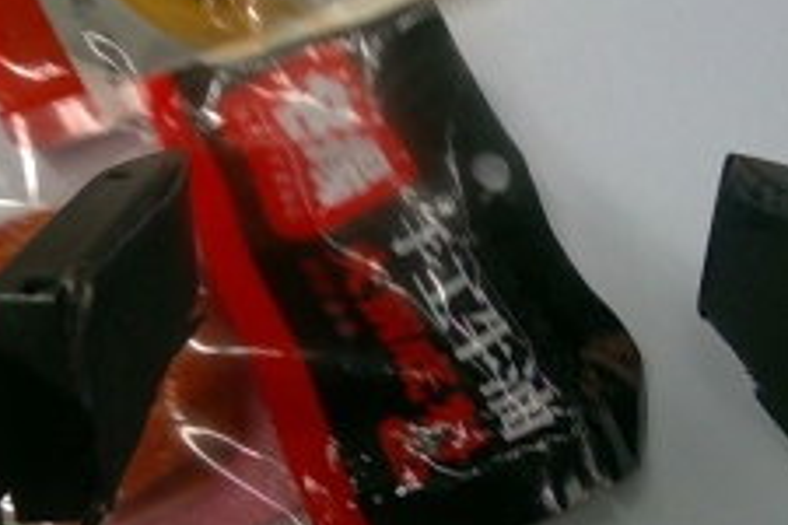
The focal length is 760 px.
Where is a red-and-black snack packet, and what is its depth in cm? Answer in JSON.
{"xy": [450, 365], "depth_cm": 12.8}
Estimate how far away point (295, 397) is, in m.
0.12
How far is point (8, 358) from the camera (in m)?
0.07
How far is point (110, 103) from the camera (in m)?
0.17
